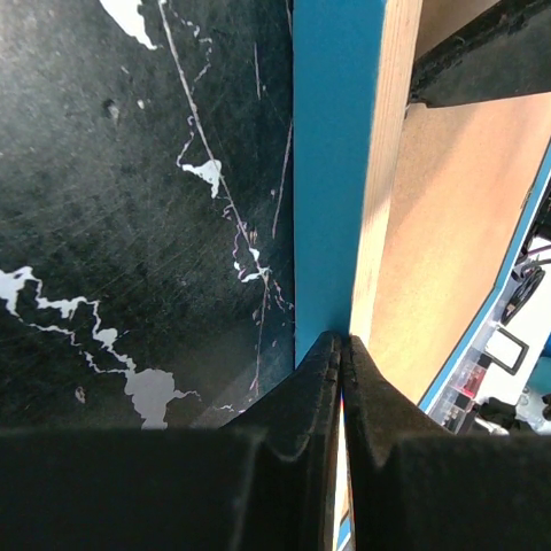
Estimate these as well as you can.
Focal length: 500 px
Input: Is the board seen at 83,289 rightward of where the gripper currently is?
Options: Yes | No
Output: No
